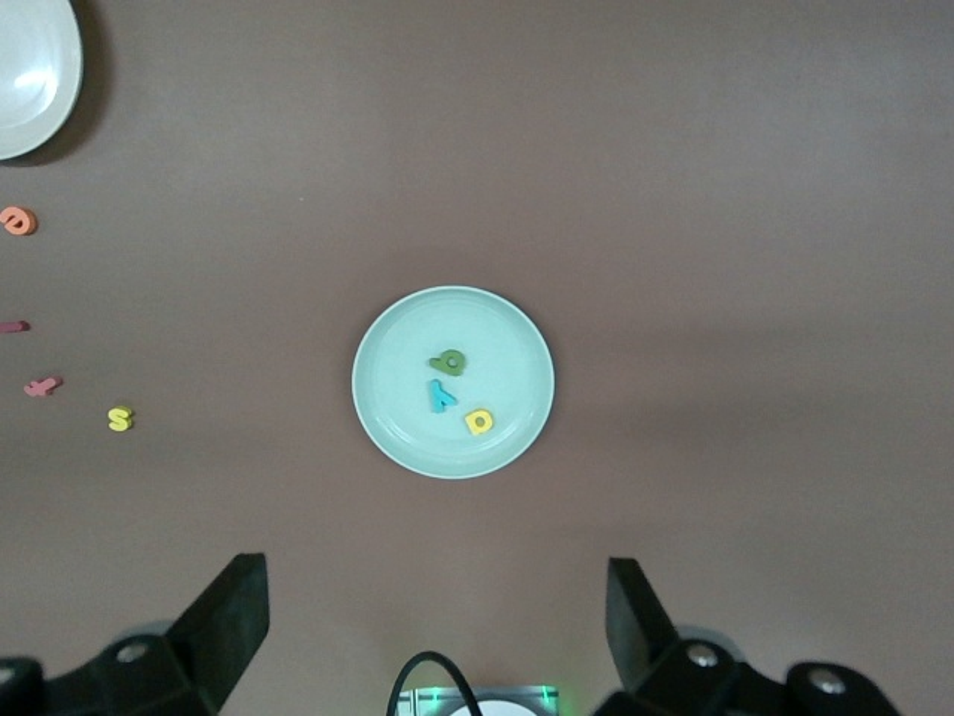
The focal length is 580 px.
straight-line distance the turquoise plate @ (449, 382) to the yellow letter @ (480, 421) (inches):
2
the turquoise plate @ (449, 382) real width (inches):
8
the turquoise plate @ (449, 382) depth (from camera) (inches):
23
